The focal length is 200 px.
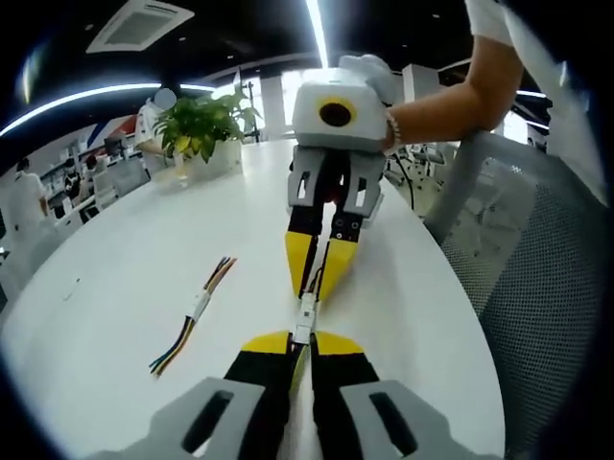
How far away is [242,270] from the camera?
0.214 meters

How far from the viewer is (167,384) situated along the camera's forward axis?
0.096 m

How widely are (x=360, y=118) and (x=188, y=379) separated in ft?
0.745

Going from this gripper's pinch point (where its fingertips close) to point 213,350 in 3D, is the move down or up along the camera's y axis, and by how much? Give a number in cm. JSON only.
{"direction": "down", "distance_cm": 4.0}

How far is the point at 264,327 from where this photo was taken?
0.496 feet

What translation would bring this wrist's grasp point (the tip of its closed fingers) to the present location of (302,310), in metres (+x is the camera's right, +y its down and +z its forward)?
(0.000, 0.001, 0.010)

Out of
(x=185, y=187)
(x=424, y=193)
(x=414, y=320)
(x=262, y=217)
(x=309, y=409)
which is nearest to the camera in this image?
(x=309, y=409)

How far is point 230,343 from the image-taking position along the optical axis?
137 mm

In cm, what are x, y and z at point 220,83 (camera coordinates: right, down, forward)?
(-205.6, -365.7, 350.3)

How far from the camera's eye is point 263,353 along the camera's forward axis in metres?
0.078

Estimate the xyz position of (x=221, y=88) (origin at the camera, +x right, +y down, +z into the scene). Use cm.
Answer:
(-203.3, -354.2, 358.0)

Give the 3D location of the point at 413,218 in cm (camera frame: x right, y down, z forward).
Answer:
(17.1, -3.0, 29.2)

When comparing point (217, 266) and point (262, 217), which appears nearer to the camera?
point (217, 266)

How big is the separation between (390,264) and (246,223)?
219 mm

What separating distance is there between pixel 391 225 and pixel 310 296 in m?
0.187

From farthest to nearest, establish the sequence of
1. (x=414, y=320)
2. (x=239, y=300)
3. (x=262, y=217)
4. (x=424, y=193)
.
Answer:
(x=424, y=193) > (x=262, y=217) > (x=239, y=300) > (x=414, y=320)

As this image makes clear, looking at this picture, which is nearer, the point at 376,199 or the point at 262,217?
the point at 376,199

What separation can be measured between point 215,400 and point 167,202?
22.62 inches

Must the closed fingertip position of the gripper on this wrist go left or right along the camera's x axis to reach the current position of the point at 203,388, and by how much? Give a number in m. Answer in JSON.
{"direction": "left", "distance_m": 0.030}

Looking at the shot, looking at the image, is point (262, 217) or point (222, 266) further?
point (262, 217)

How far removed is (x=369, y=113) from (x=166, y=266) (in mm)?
284

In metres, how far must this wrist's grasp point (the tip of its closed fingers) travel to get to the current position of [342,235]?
0.063

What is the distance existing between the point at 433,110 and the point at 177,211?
52.0 centimetres

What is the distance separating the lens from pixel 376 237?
0.254 meters

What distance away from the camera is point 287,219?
0.310 metres

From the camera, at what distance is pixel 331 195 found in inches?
7.73

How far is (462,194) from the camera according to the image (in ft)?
0.706
